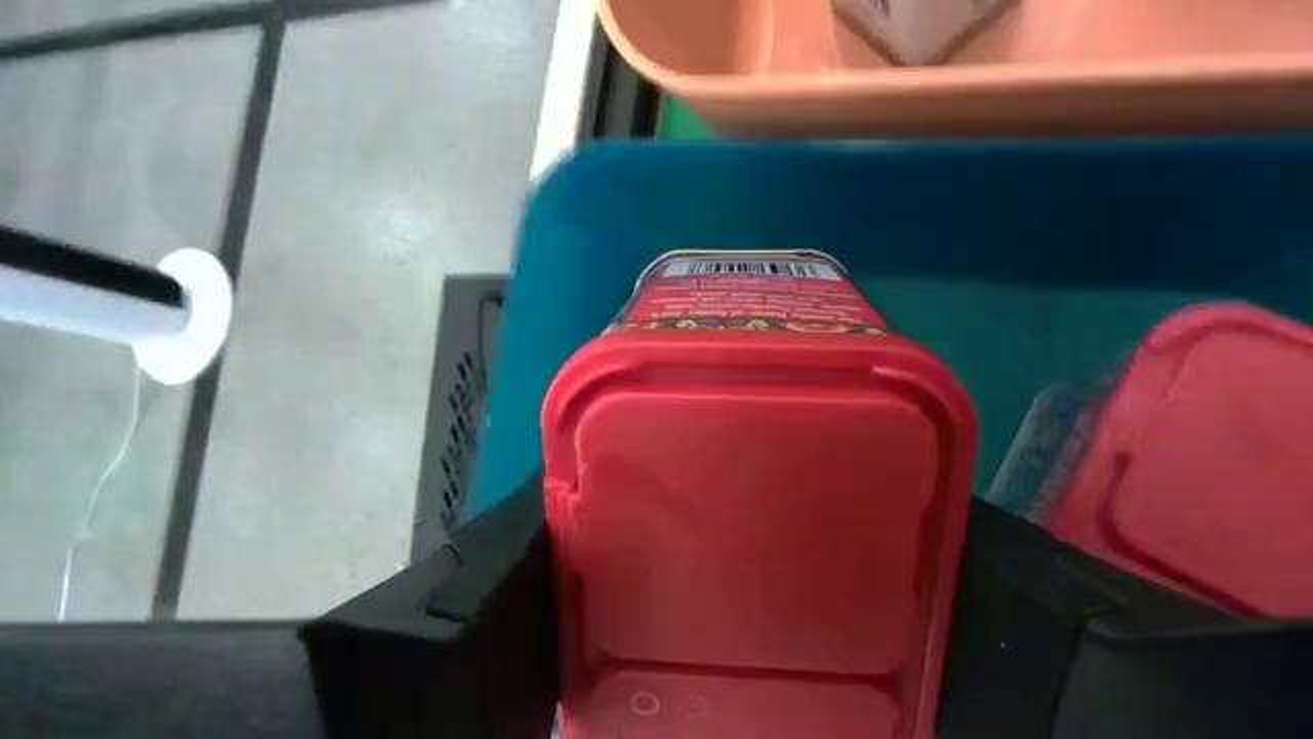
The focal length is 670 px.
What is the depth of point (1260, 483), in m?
0.085
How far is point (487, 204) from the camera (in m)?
1.274
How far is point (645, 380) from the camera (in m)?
0.073
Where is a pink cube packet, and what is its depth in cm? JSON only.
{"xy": [758, 512], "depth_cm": 7.4}
